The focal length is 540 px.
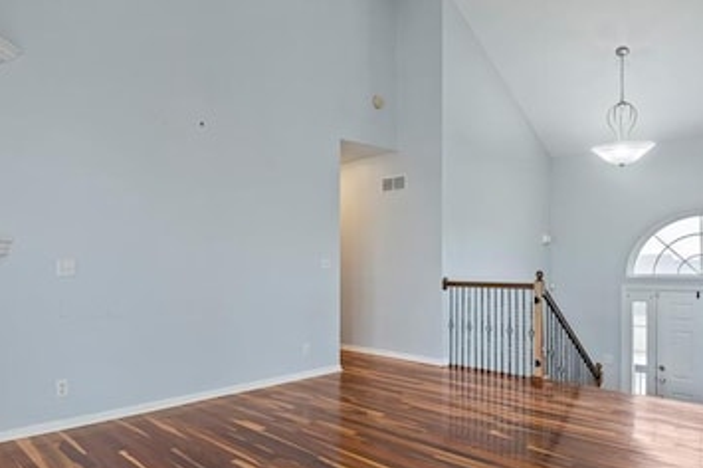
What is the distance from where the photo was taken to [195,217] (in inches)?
187

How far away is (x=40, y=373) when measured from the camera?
381 cm

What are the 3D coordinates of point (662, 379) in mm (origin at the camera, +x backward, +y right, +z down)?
(-7877, 4545, 2148)

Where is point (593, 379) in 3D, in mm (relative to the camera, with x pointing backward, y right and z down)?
(-7639, 3431, 2086)

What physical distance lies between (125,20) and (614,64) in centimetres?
563

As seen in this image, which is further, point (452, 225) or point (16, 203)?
point (452, 225)

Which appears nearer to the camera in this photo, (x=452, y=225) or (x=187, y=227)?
(x=187, y=227)

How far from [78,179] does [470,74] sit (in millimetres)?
4883

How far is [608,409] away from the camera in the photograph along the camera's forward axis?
4394 millimetres

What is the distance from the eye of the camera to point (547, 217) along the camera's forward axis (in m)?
8.73

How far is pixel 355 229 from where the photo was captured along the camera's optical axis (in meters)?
7.44

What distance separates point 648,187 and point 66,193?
7.56 meters

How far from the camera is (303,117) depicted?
5790mm

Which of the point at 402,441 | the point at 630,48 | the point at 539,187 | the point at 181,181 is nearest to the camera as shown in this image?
the point at 402,441

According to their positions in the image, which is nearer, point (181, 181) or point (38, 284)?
point (38, 284)

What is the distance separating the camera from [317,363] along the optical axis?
5.73 meters

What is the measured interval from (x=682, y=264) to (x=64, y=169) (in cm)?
784

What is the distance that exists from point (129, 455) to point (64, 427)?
0.84 metres

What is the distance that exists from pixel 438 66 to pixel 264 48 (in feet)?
7.26

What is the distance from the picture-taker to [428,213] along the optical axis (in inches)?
258

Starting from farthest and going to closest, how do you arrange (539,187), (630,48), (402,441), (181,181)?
1. (539,187)
2. (630,48)
3. (181,181)
4. (402,441)

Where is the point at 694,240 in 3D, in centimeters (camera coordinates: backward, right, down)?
(-769, 482, 12)

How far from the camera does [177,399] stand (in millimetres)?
4521
